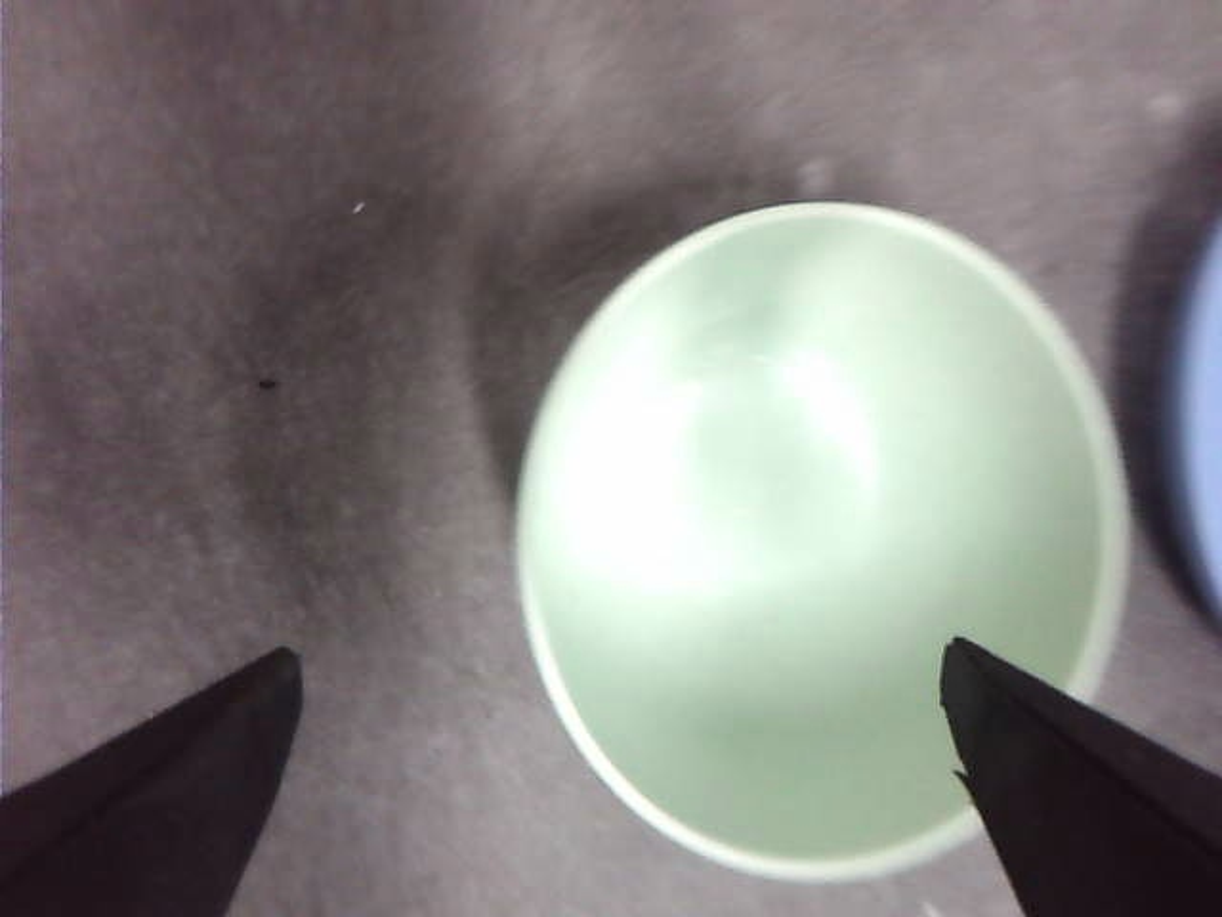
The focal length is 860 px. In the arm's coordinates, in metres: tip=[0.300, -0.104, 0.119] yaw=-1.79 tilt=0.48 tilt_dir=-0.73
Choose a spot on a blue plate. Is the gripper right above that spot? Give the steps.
Blue plate: pixel (1194, 358)
Spot straight below the gripper: (568, 623)
Error right in the image ≈ 0.184 m
Error up in the image ≈ 0.065 m
Image right, in the arm's axes = (cos(yaw), sin(yaw)) = (cos(-1.79), sin(-1.79)) = (-0.217, -0.976)
Image up, in the arm's axes = (-sin(yaw), cos(yaw)) = (0.976, -0.217)
Move = error right · image right + error up · image up = 0.184 · (-0.217, -0.976) + 0.065 · (0.976, -0.217) = (0.024, -0.194) m
Target = tip + move = (0.300, -0.104) + (0.024, -0.194) = (0.324, -0.298) m
Length of the move = √(0.024² + (-0.194)²) = 0.195 m
Lined up (within 0.02 m)? 0.195 ≥ 0.02, so no
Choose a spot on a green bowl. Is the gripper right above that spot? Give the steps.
Green bowl: pixel (821, 457)
Spot straight below the gripper: (568, 623)
Error right in the image ≈ 0.079 m
Error up in the image ≈ 0.037 m
Image right, in the arm's axes = (cos(yaw), sin(yaw)) = (cos(-1.79), sin(-1.79)) = (-0.217, -0.976)
Image up, in the arm's axes = (-sin(yaw), cos(yaw)) = (0.976, -0.217)
Move = error right · image right + error up · image up = 0.079 · (-0.217, -0.976) + 0.037 · (0.976, -0.217) = (0.019, -0.085) m
Target = tip + move = (0.300, -0.104) + (0.019, -0.085) = (0.319, -0.189) m
Length of the move = √(0.019² + (-0.085)²) = 0.087 m
Lined up (within 0.02 m)? 0.087 ≥ 0.02, so no
